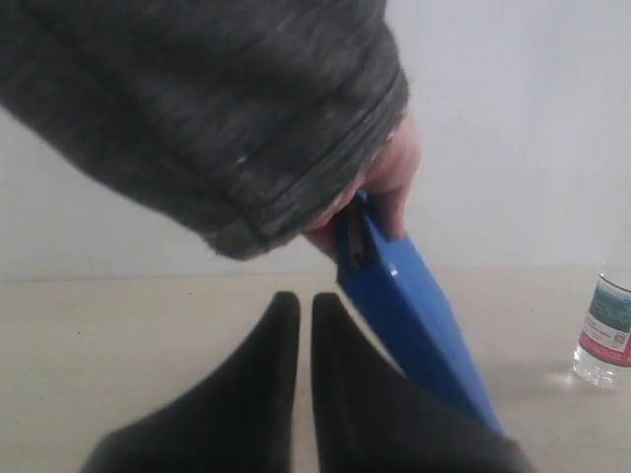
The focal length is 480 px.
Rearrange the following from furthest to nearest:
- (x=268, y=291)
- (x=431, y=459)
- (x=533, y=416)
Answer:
(x=268, y=291) → (x=533, y=416) → (x=431, y=459)

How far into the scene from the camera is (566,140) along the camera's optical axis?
74.3cm

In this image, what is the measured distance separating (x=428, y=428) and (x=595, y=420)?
55.8 cm

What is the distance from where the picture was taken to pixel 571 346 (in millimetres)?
641

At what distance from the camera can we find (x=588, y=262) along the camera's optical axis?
2.883 ft

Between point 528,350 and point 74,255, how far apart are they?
60.9 centimetres

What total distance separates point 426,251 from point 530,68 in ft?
1.004

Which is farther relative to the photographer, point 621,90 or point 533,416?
point 621,90

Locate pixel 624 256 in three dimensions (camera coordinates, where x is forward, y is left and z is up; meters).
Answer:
(0.520, -0.329, -0.045)

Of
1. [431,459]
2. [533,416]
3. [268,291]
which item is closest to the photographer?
[431,459]

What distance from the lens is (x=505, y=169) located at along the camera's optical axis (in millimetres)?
744

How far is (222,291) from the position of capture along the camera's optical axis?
0.676 m

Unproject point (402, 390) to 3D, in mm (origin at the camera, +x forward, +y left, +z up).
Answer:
(74, -14, -27)

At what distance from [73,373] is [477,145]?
59.4 centimetres

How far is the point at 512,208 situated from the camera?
77.6cm

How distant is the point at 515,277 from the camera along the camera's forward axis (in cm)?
83.2

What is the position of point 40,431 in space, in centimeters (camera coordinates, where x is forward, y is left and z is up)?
(41.5, 23.1, -18.4)

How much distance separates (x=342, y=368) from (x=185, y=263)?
0.645 m

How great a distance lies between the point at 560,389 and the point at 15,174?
69.5cm

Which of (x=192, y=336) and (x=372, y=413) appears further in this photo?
(x=192, y=336)

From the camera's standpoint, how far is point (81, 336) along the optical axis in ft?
1.796

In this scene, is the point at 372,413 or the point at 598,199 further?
the point at 598,199

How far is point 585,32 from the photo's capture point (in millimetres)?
676
